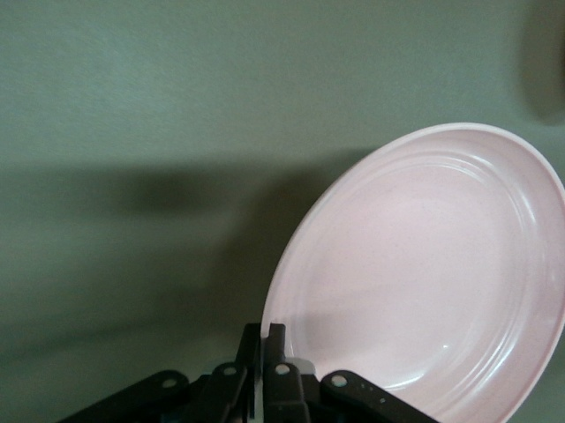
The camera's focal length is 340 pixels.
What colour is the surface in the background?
The surface is a muted grey-green.
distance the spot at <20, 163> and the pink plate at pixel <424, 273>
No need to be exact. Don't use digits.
Twenty-one centimetres
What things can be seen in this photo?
A pink plate, black gripper fingers and a plain green surface with shadows on it are in view.
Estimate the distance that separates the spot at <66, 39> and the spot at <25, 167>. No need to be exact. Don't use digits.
Seven centimetres
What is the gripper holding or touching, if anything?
The gripper is holding the edge of a pink plate.
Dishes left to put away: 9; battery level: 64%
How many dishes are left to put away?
9 dishes
